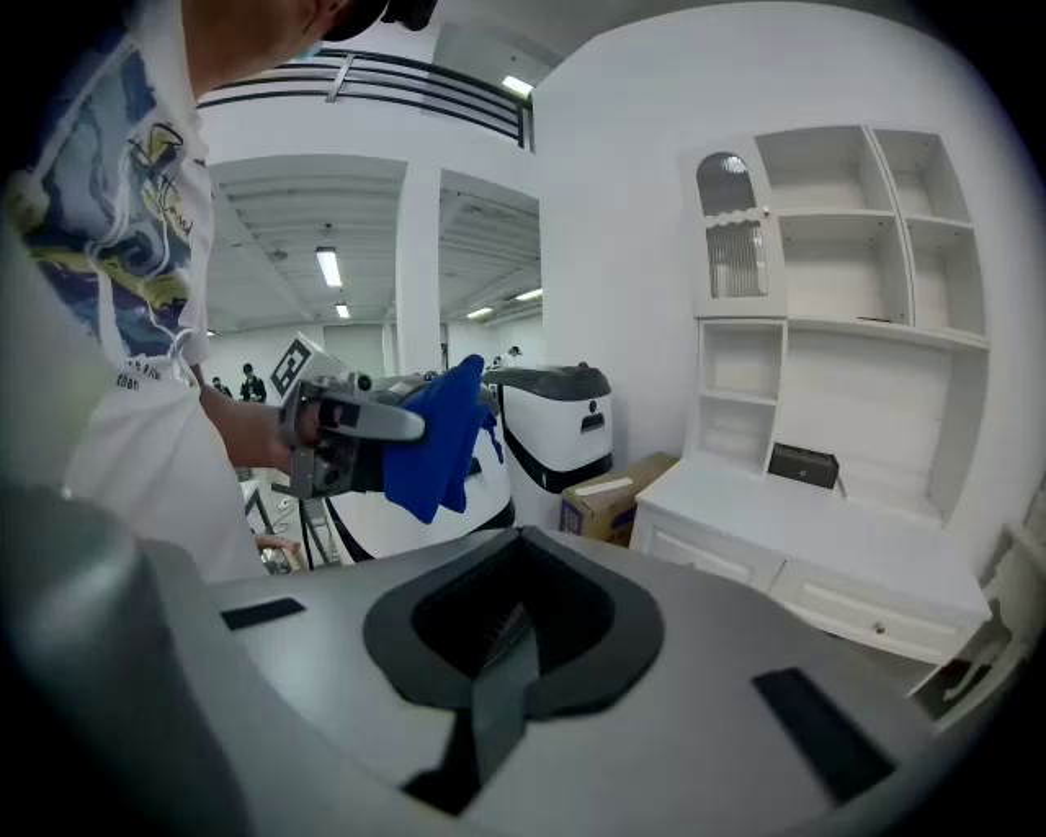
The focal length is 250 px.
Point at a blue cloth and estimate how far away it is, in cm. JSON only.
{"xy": [427, 474], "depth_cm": 18.7}
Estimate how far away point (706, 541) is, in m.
0.484
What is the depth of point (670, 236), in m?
0.918
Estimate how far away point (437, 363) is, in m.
1.383
